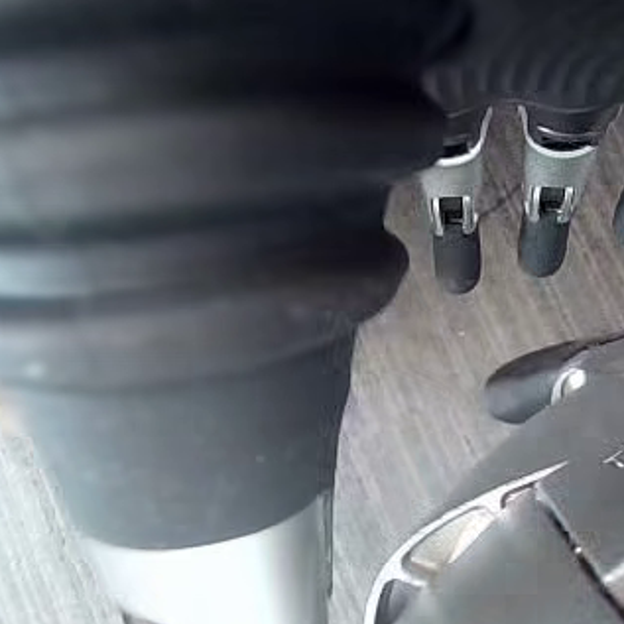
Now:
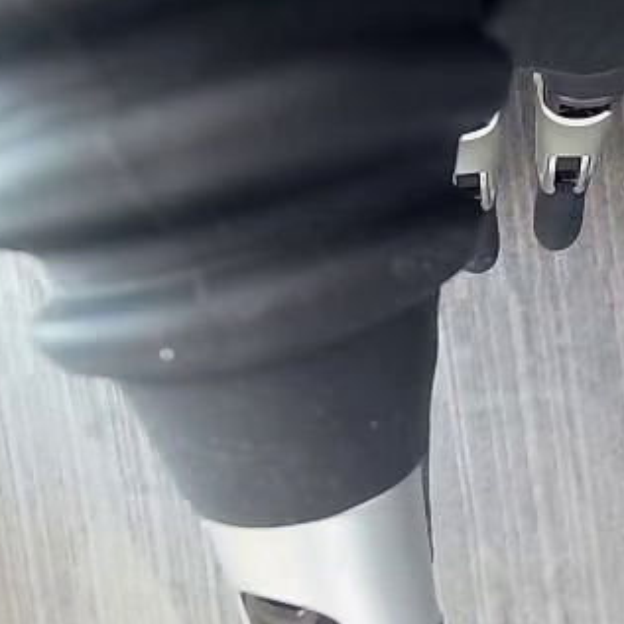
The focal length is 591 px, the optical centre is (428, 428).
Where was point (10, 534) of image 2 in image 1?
out of view
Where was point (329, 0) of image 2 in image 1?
on the gripper
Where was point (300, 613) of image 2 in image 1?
on the gripper
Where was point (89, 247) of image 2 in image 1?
on the gripper
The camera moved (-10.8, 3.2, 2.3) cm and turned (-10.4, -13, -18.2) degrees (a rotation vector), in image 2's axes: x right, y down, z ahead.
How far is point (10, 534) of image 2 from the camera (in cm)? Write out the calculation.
Match in image 1: out of view, so can't triangulate
Estimated depth ≈ 101.6 cm
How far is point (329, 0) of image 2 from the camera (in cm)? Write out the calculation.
Match in image 1: it moves with the camera, so can't triangulate
Estimated depth ≈ 4.0 cm
